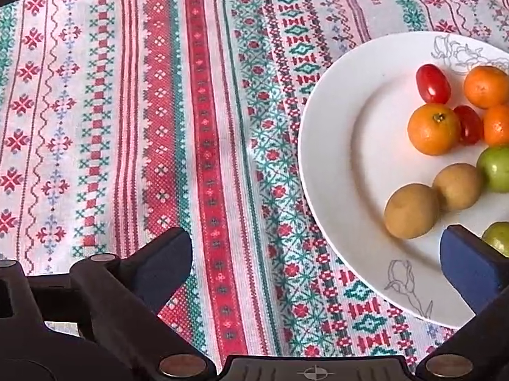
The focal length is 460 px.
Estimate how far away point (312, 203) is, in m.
0.231
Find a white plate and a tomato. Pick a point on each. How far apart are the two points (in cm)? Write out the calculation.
White plate: pixel (358, 155), depth ≈ 26.3 cm
Tomato: pixel (470, 122), depth ≈ 27.1 cm
Gap in the image plane ≈ 7.3 cm
Depth gap = 27.1 − 26.3 = 0.8 cm
Total distance = √(gap in the image plane² + depth gap²) = √(7.3² + 0.8²) = 7.3 cm
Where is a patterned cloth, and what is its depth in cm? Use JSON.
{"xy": [94, 119], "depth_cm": 26.2}
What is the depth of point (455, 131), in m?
0.256
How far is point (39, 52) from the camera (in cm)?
28.5
